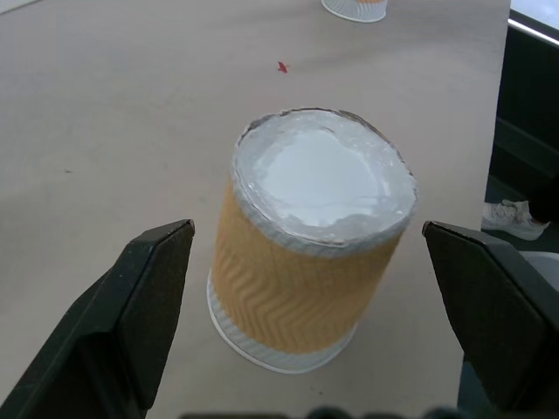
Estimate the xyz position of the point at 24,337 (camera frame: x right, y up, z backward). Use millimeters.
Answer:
(-99, -50, -132)

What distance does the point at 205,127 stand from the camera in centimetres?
22.0

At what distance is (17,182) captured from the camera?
0.17 metres

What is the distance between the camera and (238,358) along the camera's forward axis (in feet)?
0.46

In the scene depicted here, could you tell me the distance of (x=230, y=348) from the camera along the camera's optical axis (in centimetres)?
14.0

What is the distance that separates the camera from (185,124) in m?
0.22

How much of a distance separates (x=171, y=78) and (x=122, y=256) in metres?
0.21

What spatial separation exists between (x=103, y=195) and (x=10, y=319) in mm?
68

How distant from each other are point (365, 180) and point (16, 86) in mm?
240

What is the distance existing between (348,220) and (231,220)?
3.1 centimetres

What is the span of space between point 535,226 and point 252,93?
128.0 cm

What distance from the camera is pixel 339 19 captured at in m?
0.34

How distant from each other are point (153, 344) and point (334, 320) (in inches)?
2.45

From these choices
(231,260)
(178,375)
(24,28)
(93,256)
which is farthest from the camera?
(24,28)

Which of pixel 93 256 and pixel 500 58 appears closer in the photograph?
pixel 93 256

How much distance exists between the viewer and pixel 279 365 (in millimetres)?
137

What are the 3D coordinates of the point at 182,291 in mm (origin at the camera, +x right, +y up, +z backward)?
(-28, -23, -99)

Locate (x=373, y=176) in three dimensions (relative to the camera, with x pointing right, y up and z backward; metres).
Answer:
(0.026, 0.009, -0.095)

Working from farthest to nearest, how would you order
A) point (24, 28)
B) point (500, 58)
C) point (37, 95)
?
point (500, 58)
point (24, 28)
point (37, 95)

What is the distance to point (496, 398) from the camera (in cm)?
6.9

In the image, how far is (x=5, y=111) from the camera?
0.672 ft

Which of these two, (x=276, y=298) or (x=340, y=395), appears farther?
(x=340, y=395)
